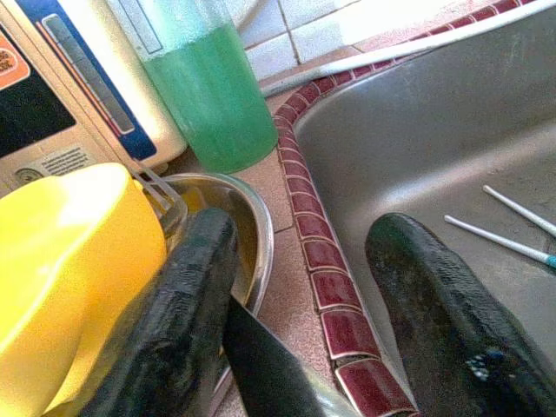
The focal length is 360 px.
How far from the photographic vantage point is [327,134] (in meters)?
0.320

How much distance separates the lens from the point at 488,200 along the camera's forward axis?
13.53 inches

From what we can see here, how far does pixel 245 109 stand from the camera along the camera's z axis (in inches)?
8.79

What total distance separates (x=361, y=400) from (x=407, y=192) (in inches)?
12.13

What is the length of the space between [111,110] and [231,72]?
0.078m

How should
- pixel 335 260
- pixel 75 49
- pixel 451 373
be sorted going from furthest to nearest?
pixel 75 49 → pixel 335 260 → pixel 451 373

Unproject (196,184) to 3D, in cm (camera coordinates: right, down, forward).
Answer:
(-4.4, -1.2, 18.5)

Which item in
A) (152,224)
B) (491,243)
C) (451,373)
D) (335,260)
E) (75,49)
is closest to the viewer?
(451,373)

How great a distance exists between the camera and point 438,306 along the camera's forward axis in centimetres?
6.6

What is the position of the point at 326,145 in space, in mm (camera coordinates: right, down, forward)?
(42, -56, 320)

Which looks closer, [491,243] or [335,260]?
[335,260]

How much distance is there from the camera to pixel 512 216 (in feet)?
1.053

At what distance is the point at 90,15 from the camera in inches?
7.37

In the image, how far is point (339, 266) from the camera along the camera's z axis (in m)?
0.151

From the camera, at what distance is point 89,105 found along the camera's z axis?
212 mm

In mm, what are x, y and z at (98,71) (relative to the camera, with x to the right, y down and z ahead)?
(-106, -79, 202)

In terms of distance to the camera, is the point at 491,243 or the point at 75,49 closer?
the point at 75,49

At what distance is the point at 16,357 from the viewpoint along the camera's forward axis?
0.246ft

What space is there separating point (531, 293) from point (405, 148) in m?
0.168

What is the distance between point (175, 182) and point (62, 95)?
0.297 feet

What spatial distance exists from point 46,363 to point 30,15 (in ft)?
0.618

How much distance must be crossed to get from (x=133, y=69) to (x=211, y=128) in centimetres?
5.6

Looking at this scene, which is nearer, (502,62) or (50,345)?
(50,345)
